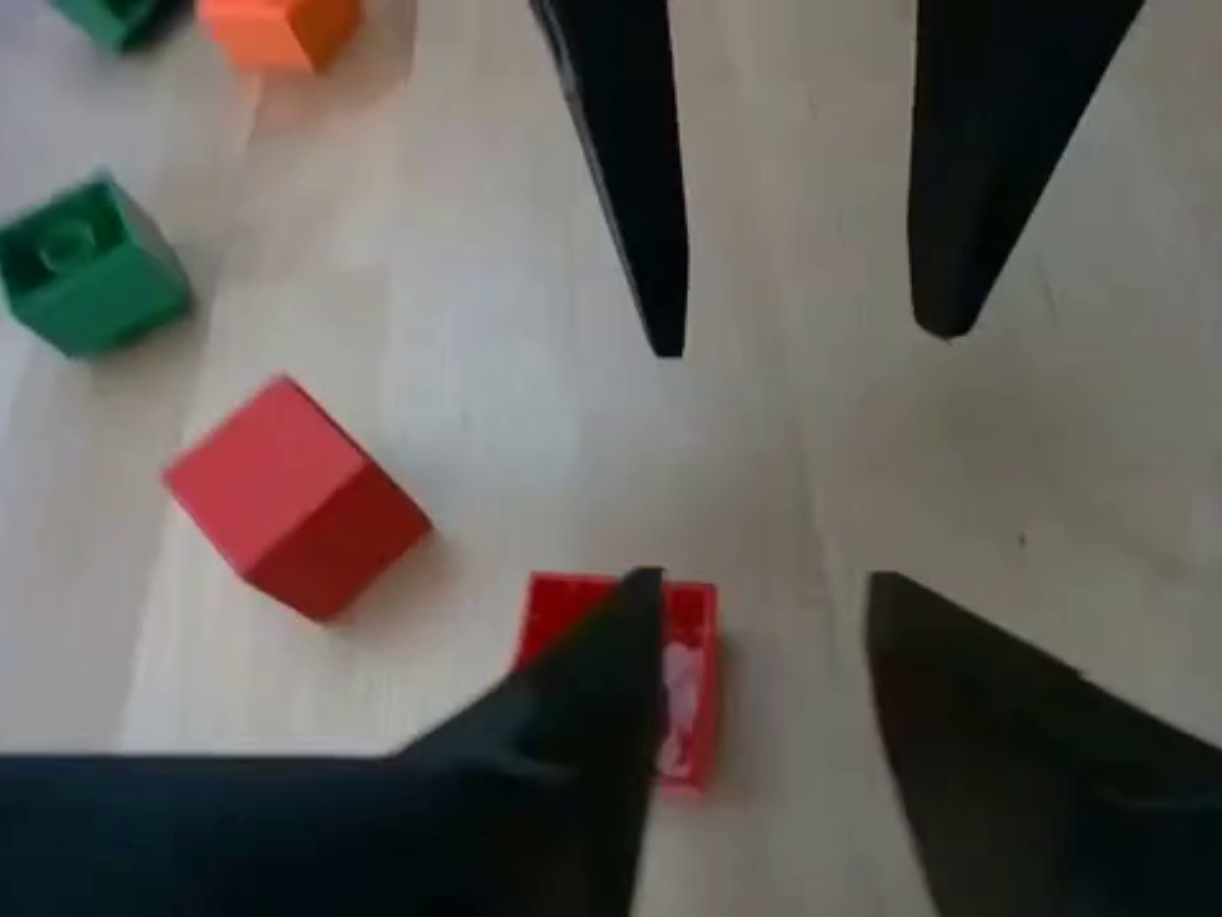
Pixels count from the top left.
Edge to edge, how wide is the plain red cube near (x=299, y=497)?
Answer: I'd put it at 4.0 centimeters.
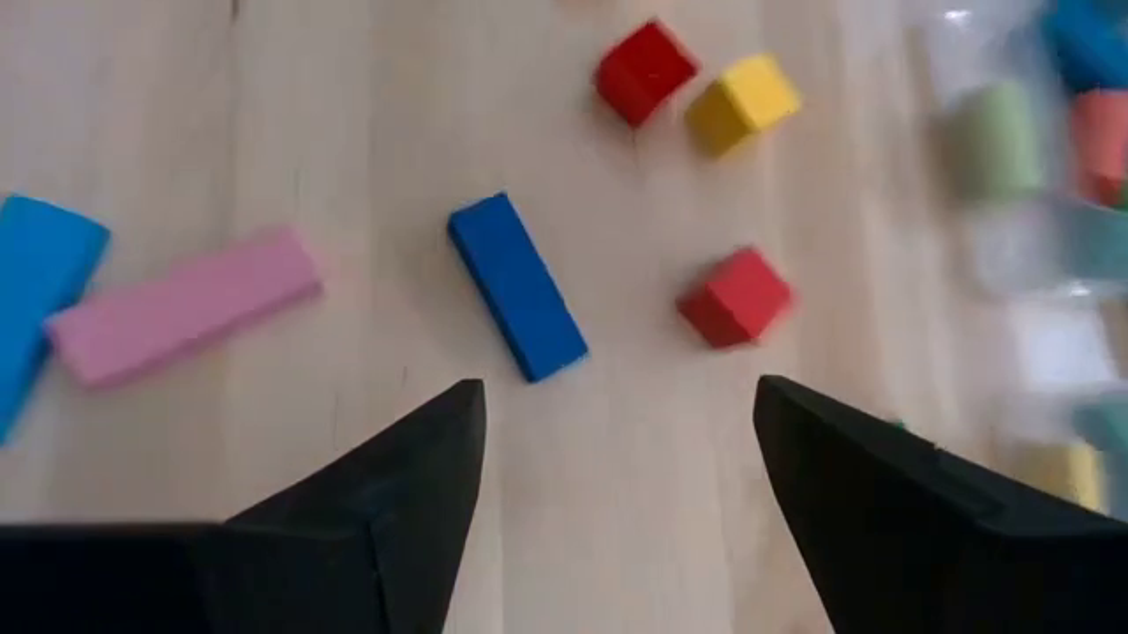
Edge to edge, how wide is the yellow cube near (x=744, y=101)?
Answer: I'd put it at 3.0 centimeters.
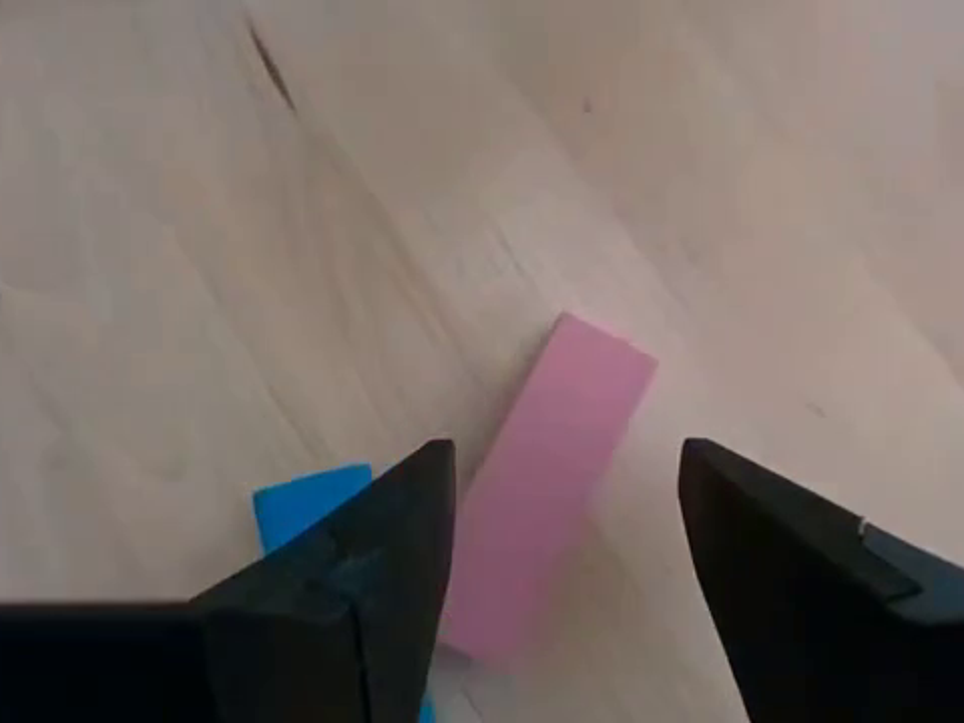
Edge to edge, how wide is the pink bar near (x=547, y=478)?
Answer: I'd put it at 2.6 centimeters.
